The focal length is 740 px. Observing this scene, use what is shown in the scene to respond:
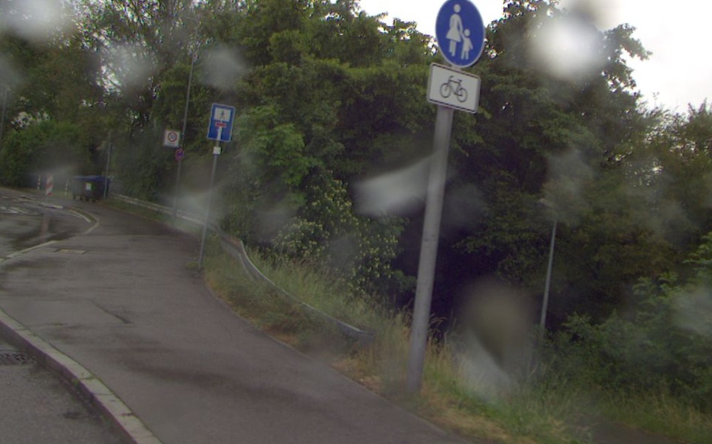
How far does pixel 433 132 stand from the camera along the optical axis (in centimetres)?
1677

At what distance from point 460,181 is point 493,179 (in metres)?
0.98

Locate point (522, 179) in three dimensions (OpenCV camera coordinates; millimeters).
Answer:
(4886, -1206, 21513)

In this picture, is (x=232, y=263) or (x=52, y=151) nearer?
(x=232, y=263)

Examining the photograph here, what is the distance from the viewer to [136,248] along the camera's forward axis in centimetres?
1722

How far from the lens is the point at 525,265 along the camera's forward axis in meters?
17.2

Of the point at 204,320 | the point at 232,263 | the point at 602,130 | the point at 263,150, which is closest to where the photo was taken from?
the point at 204,320

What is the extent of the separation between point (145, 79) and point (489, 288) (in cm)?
2257

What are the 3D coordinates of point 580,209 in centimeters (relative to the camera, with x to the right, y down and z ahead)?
(463, -25, 1515)

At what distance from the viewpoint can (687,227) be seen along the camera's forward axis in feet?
49.8

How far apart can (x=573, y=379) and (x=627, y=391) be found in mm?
1484

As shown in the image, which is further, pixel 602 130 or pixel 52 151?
pixel 52 151

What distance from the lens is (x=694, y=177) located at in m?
15.2

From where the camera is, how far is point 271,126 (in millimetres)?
14494

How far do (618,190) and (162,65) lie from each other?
96.0 ft

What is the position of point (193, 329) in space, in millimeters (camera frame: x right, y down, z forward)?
(-1820, 1158, 8368)

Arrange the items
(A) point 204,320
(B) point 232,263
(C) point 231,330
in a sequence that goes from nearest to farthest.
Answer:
(C) point 231,330 → (A) point 204,320 → (B) point 232,263

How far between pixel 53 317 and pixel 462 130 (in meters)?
11.4

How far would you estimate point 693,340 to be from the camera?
453 inches

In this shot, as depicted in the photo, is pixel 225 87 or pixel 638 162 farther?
pixel 225 87

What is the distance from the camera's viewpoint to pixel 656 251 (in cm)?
1450

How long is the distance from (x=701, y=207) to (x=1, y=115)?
5216 cm

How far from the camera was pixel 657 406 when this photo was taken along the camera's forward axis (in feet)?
38.5
